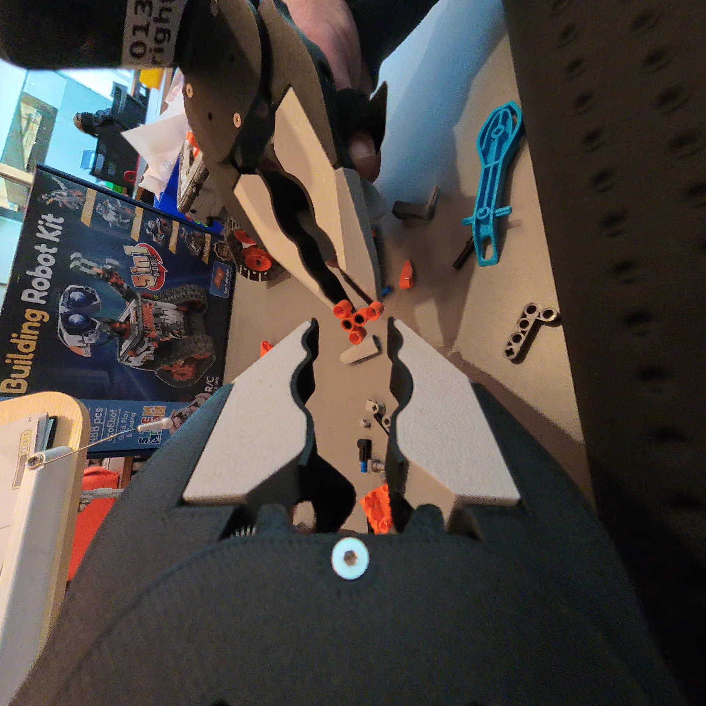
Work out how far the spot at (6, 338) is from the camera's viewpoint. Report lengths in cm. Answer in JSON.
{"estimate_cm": 30.1}
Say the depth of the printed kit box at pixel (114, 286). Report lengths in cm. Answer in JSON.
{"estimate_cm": 36.3}
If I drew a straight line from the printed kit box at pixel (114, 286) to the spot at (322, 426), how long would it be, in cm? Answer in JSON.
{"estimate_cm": 31.7}
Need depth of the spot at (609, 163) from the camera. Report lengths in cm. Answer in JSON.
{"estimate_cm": 12.8}
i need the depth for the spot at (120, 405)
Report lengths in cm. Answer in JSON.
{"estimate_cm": 35.7}
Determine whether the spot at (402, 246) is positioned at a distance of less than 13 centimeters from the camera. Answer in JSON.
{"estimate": false}
